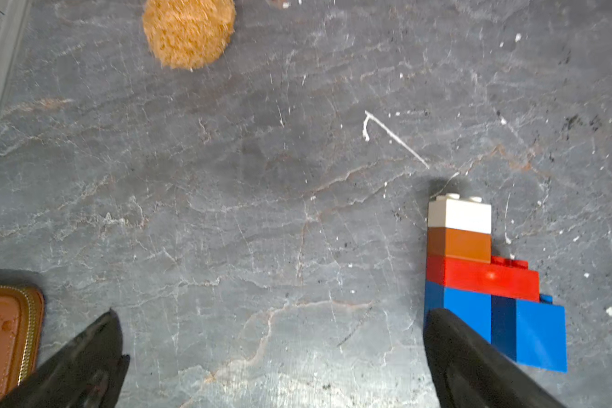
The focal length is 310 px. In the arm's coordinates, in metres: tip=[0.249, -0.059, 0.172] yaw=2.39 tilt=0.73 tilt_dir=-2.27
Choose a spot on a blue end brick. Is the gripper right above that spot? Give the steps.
Blue end brick: at (468, 304)
Going straight down, the gripper lands at: (287, 280)
Offset right in the image: about 0.125 m
Offset up in the image: about -0.012 m
Image right, in the arm's axes = (cos(yaw), sin(yaw)) = (cos(2.39), sin(2.39)) = (-0.731, 0.683)
Image up, in the arm's axes = (-sin(yaw), cos(yaw)) = (-0.683, -0.731)
Move = offset right * image right + offset up * image up = 0.125 * (-0.731, 0.683) + (-0.012) * (-0.683, -0.731) = (-0.083, 0.094) m
Target = tip + move = (0.249, -0.059) + (-0.083, 0.094) = (0.166, 0.035) m
Distance to move = sqrt((-0.083)^2 + 0.094^2) = 0.125 m
Lined up (within 0.02 m)? 0.125 >= 0.02, so no
